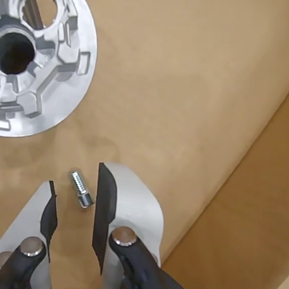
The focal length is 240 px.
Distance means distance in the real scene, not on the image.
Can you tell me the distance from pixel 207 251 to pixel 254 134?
0.246ft

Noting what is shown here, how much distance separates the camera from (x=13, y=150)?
0.127 meters

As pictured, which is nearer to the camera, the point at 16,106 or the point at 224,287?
the point at 16,106

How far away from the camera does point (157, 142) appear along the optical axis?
148 mm

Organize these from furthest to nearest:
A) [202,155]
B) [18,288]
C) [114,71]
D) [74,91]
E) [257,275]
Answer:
[202,155] > [114,71] > [257,275] > [74,91] > [18,288]

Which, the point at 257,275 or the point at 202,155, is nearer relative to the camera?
the point at 257,275

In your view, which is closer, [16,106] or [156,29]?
[16,106]

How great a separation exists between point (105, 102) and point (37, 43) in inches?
2.49

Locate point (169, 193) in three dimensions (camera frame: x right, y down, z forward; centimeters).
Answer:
(1.5, 3.2, 15.5)

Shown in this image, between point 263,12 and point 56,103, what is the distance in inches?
5.24

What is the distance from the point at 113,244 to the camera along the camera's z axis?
0.080m

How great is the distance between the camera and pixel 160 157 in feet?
0.492

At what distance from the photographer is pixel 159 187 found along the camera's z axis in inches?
6.02

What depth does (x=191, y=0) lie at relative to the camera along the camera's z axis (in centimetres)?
14.1

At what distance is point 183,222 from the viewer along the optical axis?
0.160m

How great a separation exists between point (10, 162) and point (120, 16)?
0.331 feet

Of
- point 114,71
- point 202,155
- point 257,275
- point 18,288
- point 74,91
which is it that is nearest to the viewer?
point 18,288

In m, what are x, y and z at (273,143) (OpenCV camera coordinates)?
(0.071, 0.001, 0.152)

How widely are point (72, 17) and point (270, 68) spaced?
0.124 metres

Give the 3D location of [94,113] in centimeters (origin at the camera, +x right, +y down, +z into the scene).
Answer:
(-2.9, -1.7, 13.6)

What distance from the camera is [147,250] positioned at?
3.25 inches

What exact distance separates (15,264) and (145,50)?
0.396 feet

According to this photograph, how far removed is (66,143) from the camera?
13.4 cm
